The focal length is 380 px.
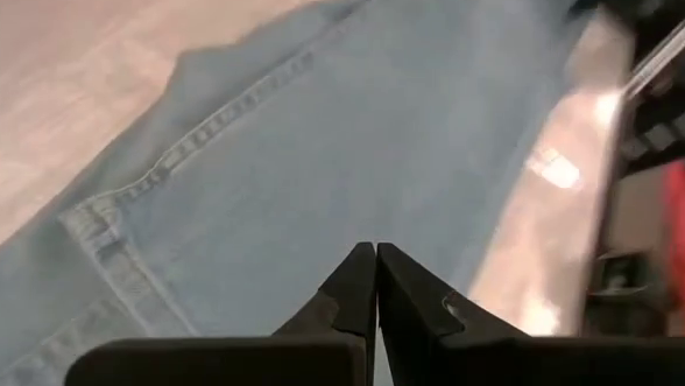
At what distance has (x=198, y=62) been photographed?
0.266 metres

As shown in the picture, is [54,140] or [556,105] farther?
[556,105]

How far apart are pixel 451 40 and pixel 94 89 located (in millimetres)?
332

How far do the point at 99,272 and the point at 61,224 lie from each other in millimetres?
33

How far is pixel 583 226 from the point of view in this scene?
396 millimetres

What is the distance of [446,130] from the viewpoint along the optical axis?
0.352 m

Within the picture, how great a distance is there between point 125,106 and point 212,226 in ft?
0.311

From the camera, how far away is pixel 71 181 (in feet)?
0.689

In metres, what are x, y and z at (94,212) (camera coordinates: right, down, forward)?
(-0.139, 0.011, 0.209)

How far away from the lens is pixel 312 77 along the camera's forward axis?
0.303 metres

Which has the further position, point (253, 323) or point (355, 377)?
point (253, 323)

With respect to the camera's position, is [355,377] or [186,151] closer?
[355,377]

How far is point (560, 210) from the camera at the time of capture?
0.388m

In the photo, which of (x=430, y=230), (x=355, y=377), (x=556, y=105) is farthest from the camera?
(x=556, y=105)

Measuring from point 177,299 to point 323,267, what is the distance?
0.092 metres

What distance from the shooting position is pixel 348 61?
325 mm

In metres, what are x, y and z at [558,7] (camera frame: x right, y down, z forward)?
(0.305, -0.262, 0.531)

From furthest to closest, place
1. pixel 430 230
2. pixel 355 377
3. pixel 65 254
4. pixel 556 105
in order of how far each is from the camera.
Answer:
pixel 556 105
pixel 430 230
pixel 65 254
pixel 355 377

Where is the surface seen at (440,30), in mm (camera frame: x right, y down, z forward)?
(104, -171, 398)

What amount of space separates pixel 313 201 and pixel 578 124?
37.1cm

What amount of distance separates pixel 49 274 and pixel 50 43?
0.468 feet

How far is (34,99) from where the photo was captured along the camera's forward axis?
0.708ft

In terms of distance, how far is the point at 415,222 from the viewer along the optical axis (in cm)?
30.1
